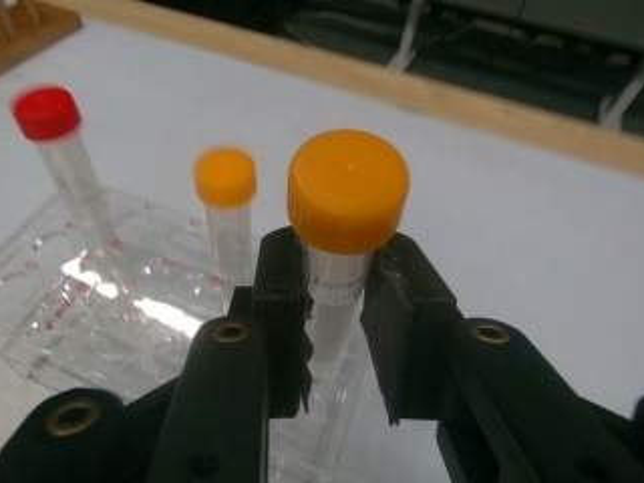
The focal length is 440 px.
| pixel (556, 59) depth | 1.83 m. |
| distance camera to pixel (415, 59) | 1.73 m. |
| farther from lens, pixel (536, 180) or pixel (528, 81) | Pixel (528, 81). |
| pixel (37, 284) depth value | 0.16 m. |
